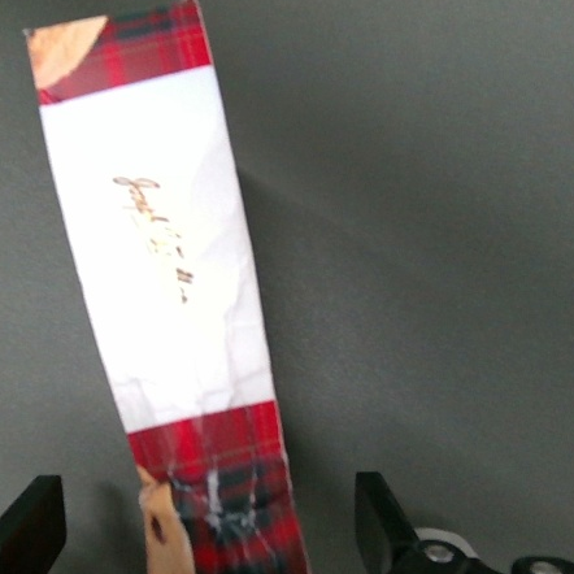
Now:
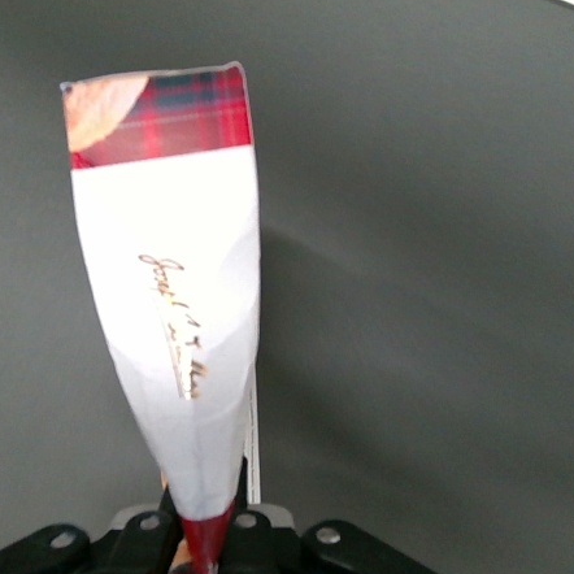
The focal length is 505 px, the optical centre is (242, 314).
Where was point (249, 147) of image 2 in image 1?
moved
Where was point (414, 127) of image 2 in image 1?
[466, 125]
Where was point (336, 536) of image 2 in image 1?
on the gripper
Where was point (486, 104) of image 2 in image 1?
[556, 107]
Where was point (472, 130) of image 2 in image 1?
[537, 135]
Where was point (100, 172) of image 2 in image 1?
moved
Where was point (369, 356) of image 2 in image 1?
[389, 405]
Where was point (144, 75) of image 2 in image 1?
moved
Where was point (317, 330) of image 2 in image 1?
[324, 364]
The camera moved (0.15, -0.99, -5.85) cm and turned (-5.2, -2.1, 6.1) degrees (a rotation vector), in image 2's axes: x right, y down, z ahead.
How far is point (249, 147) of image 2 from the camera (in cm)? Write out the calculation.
Match in image 1: it moved, so can't triangulate
Depth ≈ 11.3 cm
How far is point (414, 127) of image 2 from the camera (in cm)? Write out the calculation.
Match in image 1: (466, 125)
Lens distortion: small
With the camera's turn undone = (466, 125) rotated by (5.2, 2.1, -6.1) degrees = (473, 41)
Shift in y = 41 − 127 = -86 px
Pixels from centre = 41 − 314 = -273 px
Depth = (focal length × move down − pixels from centre × move ahead) ÷ shift = (505 × (-0.99) − (-273) × (-5.85)) ÷ (-86) = (-499.95 − 1597.05) ÷ (-86) = -2097 ÷ (-86) = 24.4 cm
